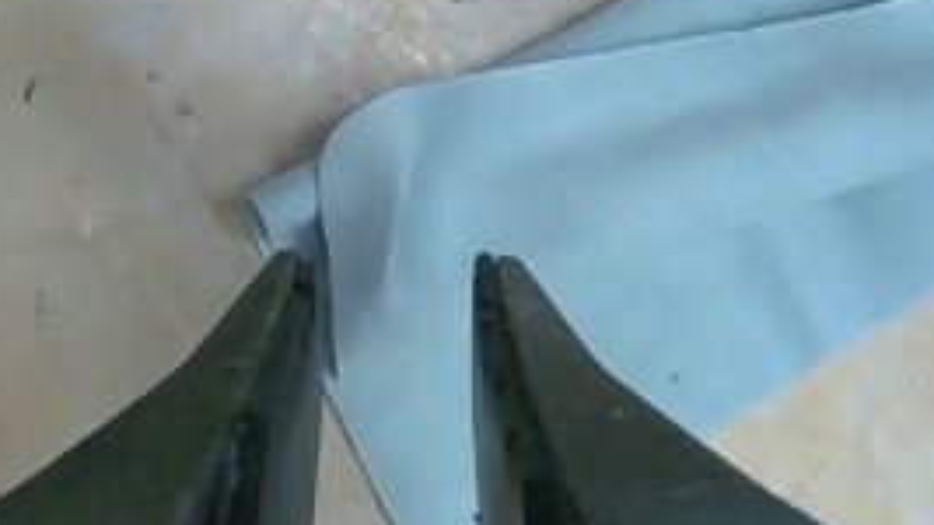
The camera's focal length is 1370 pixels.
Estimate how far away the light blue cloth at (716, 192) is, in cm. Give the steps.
Actual span ~ 6.1 cm
Endpoints: (604, 8), (817, 357)
Span in the image = sqrt((817 - 604)**2 + (357 - 8)**2) = 409 px
Depth = focal length * actual span / span in the image = 1370 * 6.1 / 409 = 20.4 cm
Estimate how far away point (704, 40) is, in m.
0.197
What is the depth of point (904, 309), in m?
0.209
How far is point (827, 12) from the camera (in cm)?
20.7
